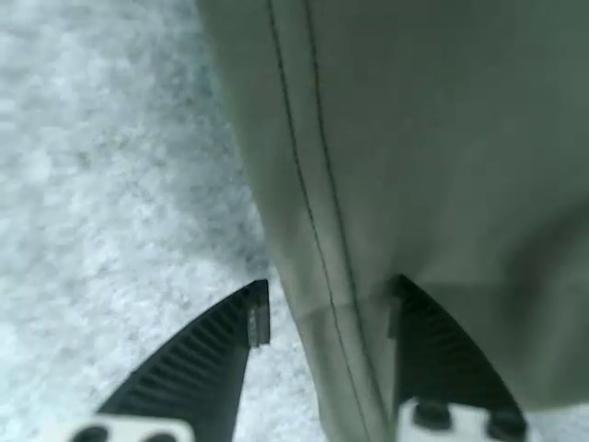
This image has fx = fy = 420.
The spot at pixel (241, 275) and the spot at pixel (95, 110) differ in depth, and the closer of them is the spot at pixel (95, 110).
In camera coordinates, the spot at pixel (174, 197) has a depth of 13.7 cm.
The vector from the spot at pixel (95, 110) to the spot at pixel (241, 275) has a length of 7.4 cm.
